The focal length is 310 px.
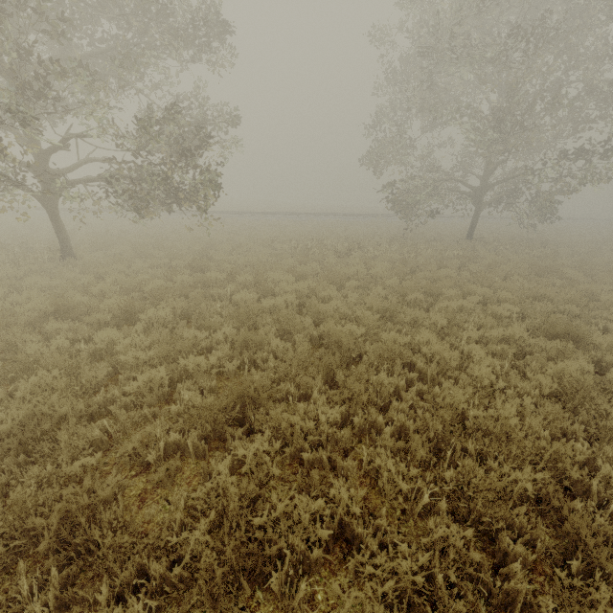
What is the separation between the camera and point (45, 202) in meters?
11.4

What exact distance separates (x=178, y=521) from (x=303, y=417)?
6.16 ft

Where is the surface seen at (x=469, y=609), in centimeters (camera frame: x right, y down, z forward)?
(135, 252, 254)

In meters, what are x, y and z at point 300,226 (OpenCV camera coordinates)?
(-0.51, -6.54, 25.05)

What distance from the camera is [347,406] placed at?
177 inches

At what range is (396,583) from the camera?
257 cm

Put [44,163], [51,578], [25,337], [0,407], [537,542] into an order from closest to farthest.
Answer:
[51,578], [537,542], [0,407], [25,337], [44,163]

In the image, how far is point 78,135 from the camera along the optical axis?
32.6 ft

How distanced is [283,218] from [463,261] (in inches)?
732

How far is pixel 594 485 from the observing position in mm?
3525

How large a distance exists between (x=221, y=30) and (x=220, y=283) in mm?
10134

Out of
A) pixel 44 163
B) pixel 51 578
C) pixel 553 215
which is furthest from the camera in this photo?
pixel 553 215

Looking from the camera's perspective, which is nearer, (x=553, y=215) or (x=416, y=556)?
(x=416, y=556)

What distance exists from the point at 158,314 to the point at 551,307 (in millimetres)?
10648

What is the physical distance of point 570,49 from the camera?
13.5m

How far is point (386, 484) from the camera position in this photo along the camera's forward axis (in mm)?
3455

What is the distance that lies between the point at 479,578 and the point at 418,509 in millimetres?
702

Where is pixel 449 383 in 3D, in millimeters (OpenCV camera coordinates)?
(2444, 1316, 5230)

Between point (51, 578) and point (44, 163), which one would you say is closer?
point (51, 578)

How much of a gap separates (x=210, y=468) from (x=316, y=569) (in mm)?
1554

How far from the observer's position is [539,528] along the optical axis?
3260mm

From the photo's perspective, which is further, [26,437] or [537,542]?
[26,437]
